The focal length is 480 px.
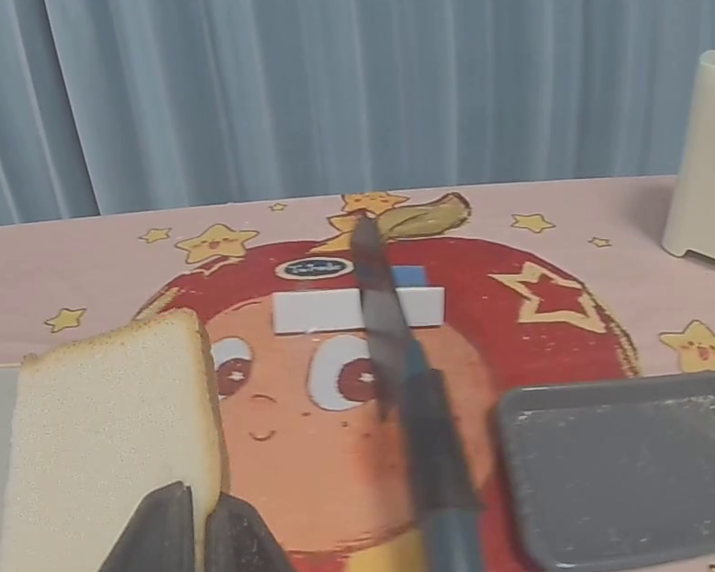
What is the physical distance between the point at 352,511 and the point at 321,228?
30.3cm

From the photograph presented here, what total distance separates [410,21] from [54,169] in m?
0.85

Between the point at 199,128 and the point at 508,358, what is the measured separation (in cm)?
87.3

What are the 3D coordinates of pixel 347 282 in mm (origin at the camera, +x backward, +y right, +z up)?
(-392, -8, 3)

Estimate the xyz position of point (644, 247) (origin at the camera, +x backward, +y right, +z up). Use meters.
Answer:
(-0.424, 0.262, 0.031)

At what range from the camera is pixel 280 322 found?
0.33 meters

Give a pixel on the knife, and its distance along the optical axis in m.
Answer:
(416, 411), 0.203 m

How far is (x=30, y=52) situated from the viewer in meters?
0.79

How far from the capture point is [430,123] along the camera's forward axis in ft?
3.22

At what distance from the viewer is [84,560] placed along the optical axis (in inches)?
2.91

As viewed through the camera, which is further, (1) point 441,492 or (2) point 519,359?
(2) point 519,359

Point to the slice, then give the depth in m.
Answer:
(103, 484), 0.084 m

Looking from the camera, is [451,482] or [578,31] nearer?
[451,482]

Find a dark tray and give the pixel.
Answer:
(645, 467)

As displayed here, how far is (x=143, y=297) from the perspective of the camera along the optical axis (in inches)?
14.91

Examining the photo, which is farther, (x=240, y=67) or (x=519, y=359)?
(x=240, y=67)

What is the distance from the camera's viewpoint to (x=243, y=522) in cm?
8.0

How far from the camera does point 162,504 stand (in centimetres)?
7.7

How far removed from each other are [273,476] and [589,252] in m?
0.33

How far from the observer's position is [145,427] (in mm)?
91
